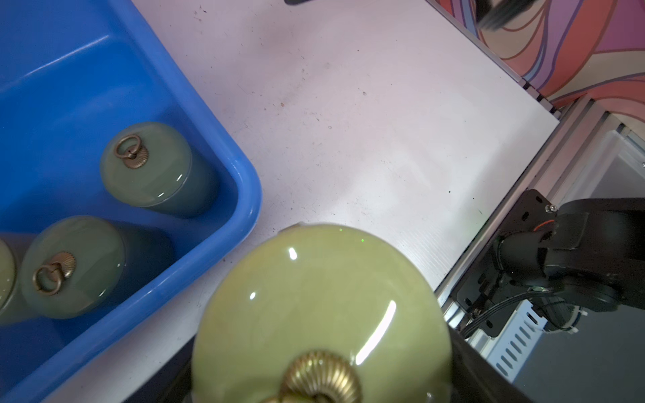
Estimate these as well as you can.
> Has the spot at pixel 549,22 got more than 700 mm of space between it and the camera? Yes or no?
No.
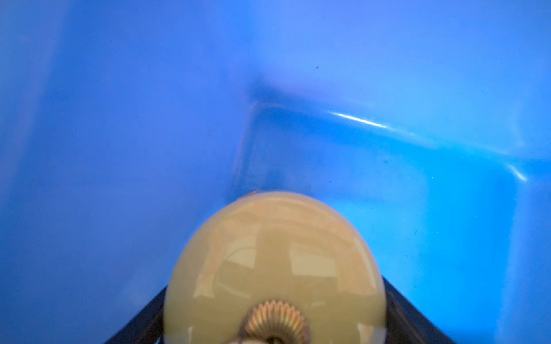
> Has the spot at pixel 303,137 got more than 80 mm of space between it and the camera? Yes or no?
Yes.
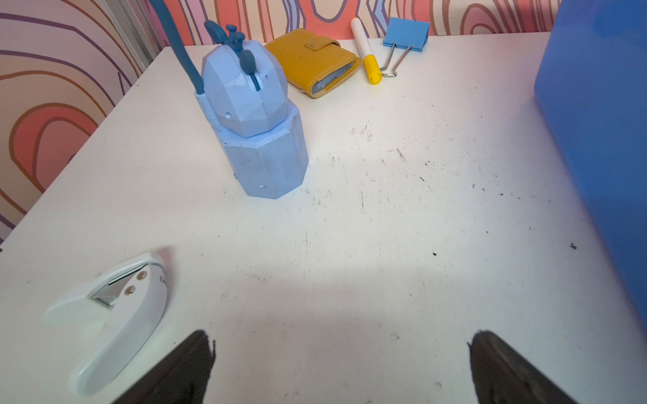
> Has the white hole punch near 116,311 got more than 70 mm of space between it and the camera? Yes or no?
Yes.
